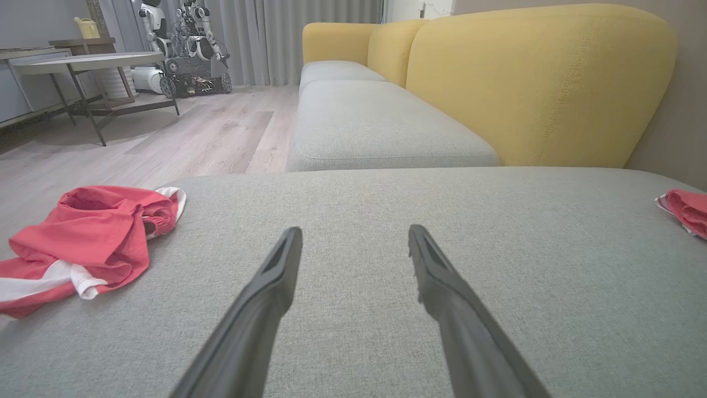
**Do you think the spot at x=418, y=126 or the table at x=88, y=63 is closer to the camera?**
I'd say the spot at x=418, y=126.

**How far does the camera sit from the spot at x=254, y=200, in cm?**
Looks like 39.0 centimeters.

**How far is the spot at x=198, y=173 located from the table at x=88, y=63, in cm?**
96.4 centimeters

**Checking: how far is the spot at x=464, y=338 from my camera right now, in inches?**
It's about 2.5 inches away.

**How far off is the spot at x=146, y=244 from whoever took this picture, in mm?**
284 millimeters.

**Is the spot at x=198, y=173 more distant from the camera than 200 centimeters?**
Nope

